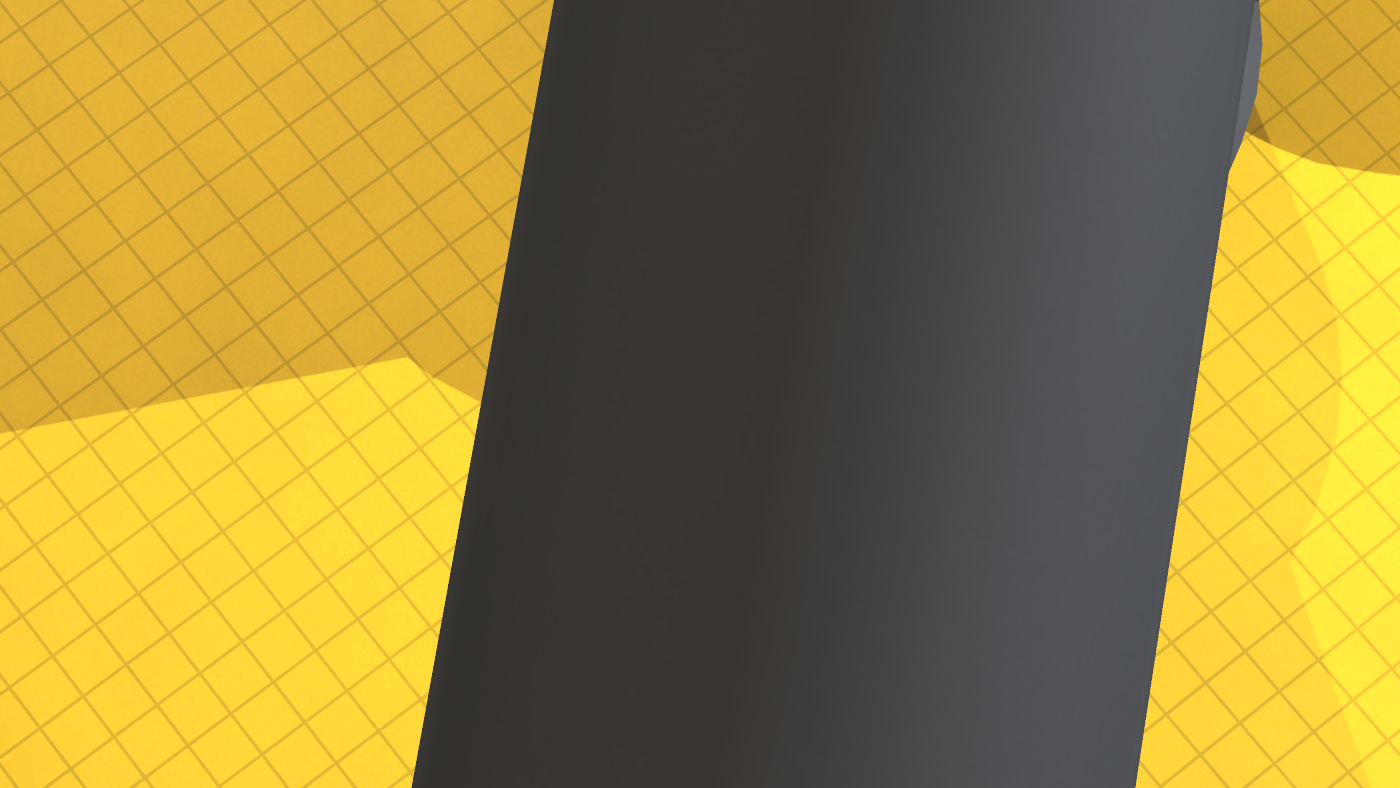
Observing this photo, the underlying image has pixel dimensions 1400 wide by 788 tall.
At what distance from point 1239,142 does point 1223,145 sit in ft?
1.021

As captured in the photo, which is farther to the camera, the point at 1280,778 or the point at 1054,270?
the point at 1280,778

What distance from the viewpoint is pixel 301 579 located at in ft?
2.131

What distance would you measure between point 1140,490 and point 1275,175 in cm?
36.2

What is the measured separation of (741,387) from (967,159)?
2.7 cm

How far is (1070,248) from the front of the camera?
0.317 metres

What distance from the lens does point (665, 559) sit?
0.311 metres

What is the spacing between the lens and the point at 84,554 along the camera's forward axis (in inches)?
25.59

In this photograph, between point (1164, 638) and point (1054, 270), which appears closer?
point (1054, 270)

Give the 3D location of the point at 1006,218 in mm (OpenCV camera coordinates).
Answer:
(26, -15, 314)

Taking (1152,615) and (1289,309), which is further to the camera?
(1289,309)

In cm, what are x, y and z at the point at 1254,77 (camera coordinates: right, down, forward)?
(9.8, -5.6, 64.8)

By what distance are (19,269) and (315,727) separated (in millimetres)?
101

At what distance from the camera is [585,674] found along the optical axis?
12.27 inches

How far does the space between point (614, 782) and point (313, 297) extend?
366 mm

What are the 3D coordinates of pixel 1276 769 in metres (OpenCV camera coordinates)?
(0.101, 0.066, 0.643)

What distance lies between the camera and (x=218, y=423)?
0.658 m

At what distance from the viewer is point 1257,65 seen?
0.649 meters

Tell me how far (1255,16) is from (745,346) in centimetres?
35.8

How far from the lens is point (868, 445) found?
310mm

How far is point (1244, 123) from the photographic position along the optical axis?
0.646 metres
